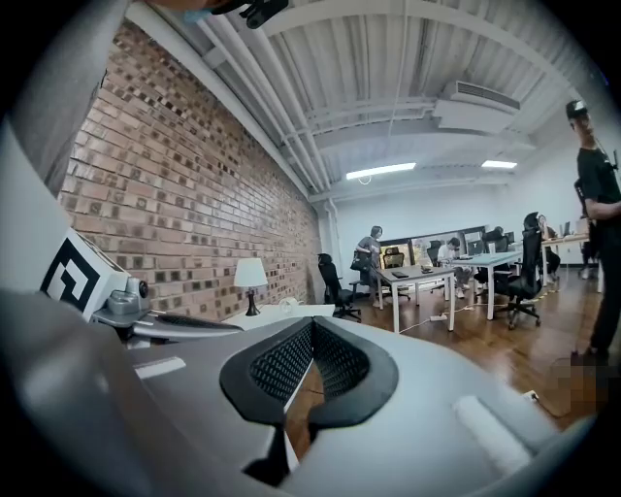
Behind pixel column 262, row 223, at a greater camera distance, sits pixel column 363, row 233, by two hundred three centimetres.
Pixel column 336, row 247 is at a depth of three hundred thirty-six centimetres.
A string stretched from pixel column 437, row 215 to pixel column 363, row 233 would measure one hundred ninety-three centimetres.
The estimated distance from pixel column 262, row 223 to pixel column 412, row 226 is three hundred thirty-two centimetres.
